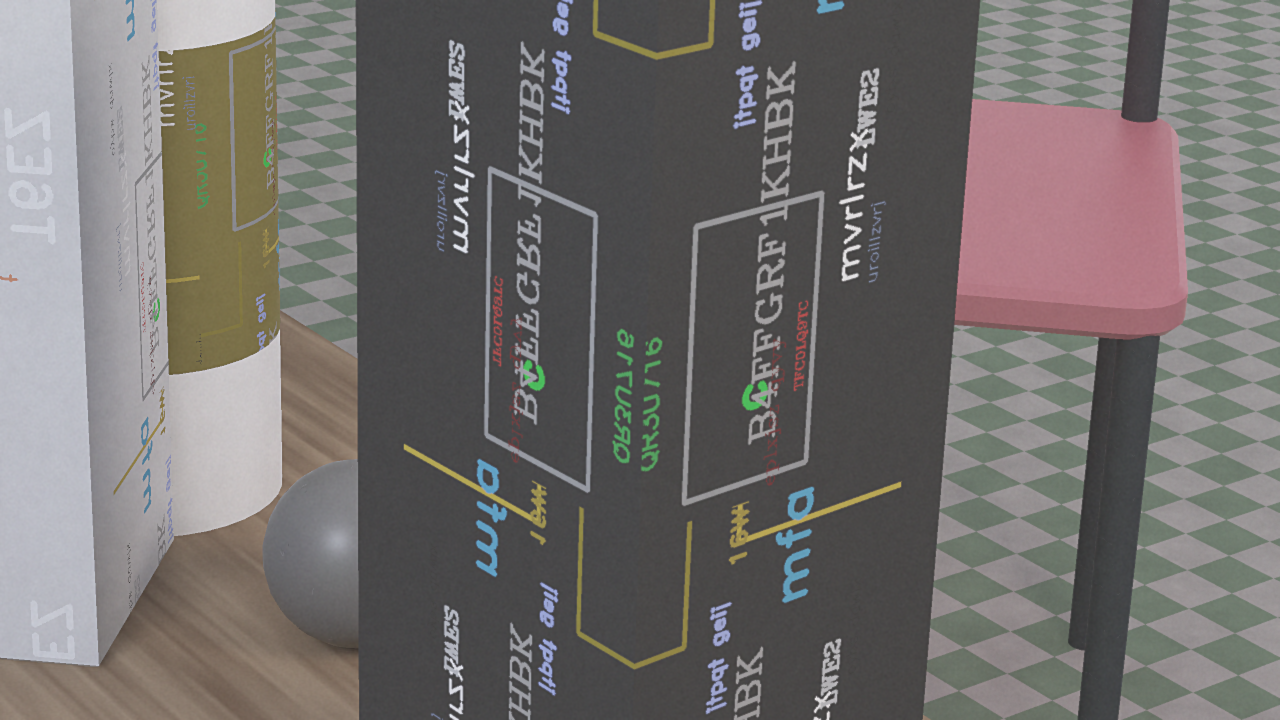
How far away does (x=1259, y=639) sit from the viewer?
2.45 m

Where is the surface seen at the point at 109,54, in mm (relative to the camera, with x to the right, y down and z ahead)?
(-106, -61, 582)

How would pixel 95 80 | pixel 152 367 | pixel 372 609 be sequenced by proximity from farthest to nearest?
pixel 152 367 → pixel 95 80 → pixel 372 609

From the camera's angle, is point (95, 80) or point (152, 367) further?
point (152, 367)

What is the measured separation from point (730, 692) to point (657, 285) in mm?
76

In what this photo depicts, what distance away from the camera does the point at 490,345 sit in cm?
45.4

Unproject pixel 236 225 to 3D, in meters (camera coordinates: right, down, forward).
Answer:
(-0.090, -0.030, 0.647)

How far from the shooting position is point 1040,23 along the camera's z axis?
4180 mm

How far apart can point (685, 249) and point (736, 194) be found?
0.46 inches

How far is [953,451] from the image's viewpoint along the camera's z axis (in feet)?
9.14

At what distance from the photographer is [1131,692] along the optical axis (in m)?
2.36

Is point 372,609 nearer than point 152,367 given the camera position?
Yes

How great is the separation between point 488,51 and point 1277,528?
230.5cm

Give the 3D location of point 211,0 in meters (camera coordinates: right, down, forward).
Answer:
(-0.092, -0.077, 0.624)

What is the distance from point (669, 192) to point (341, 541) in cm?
20.1

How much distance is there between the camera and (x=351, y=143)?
358.0 centimetres

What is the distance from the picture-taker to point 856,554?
471mm

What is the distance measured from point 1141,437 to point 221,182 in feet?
4.49

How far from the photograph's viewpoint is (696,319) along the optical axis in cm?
42.9

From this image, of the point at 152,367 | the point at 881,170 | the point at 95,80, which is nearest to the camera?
the point at 881,170

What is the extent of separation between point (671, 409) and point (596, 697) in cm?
5.2

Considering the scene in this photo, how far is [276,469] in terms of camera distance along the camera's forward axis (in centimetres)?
68.5

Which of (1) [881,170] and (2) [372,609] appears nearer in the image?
(1) [881,170]
